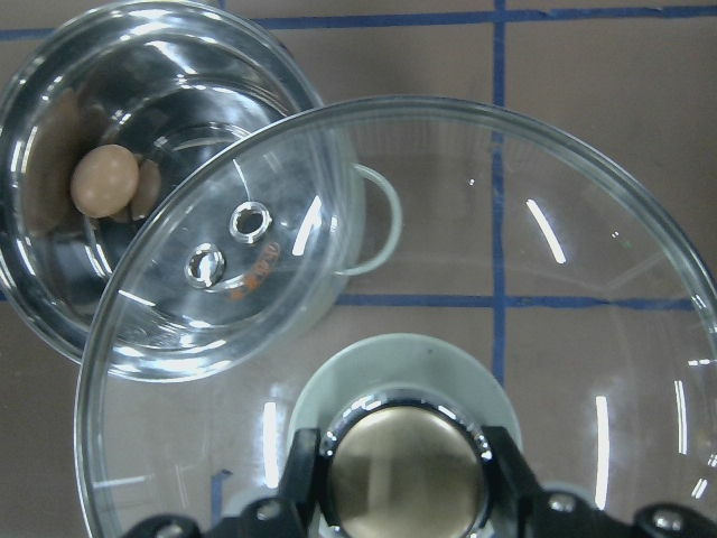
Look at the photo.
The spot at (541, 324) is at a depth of 43.3 cm.
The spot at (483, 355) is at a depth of 43.6 cm.
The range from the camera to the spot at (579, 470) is 43.1 cm.
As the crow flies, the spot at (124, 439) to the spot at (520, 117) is 20.0 cm.
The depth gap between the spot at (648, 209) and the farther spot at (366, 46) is 25.2 cm.
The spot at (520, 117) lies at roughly 19.8 cm from the camera.
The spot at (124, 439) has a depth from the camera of 20.9 cm.
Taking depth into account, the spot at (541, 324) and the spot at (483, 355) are 5.5 cm apart.
